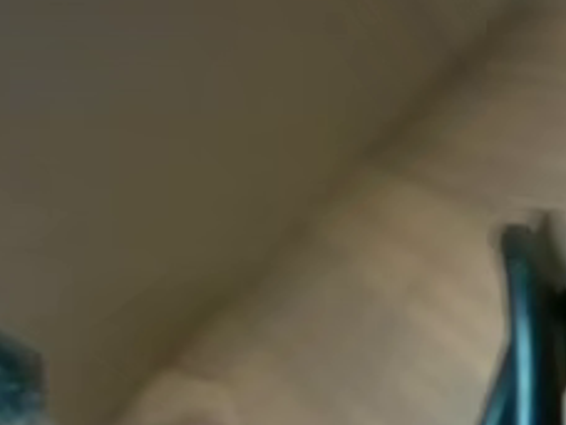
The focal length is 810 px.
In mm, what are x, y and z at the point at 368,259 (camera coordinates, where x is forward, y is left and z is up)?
(781, -84, -45)

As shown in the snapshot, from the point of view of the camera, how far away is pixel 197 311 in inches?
36.19

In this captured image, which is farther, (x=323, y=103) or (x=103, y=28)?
(x=323, y=103)

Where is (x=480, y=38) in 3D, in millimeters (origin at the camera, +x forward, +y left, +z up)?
(920, -228, 203)

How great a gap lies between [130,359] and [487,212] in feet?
1.411

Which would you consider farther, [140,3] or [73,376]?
[73,376]

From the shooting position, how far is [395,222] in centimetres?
79.3

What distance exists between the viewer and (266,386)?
76.2cm

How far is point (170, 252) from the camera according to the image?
891 mm

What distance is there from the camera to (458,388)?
1.877 feet

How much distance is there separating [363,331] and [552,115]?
0.866 ft

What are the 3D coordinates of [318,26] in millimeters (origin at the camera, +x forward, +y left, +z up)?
(868, -41, 195)

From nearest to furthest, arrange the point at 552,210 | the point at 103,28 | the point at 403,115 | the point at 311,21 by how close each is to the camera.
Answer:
the point at 552,210 < the point at 103,28 < the point at 311,21 < the point at 403,115

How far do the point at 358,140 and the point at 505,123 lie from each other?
0.195 meters

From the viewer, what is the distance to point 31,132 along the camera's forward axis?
822 mm

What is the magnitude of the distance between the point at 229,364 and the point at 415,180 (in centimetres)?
26.4

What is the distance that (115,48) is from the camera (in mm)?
820

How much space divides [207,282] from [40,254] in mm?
163

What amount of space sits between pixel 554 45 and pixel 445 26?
147 millimetres

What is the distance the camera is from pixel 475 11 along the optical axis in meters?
0.912

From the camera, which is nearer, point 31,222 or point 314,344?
point 314,344

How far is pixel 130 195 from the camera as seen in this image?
86.3 centimetres

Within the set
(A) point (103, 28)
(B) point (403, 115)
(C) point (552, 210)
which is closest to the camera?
(C) point (552, 210)
